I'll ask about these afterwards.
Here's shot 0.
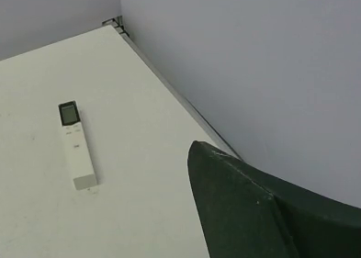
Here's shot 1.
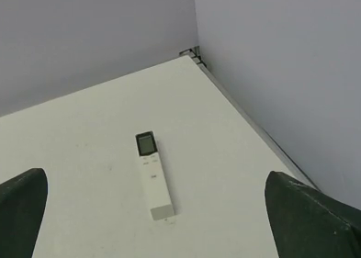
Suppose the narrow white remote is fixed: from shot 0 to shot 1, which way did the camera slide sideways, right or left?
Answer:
left
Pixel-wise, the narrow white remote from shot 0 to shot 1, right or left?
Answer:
right
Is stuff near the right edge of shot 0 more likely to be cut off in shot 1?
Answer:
yes
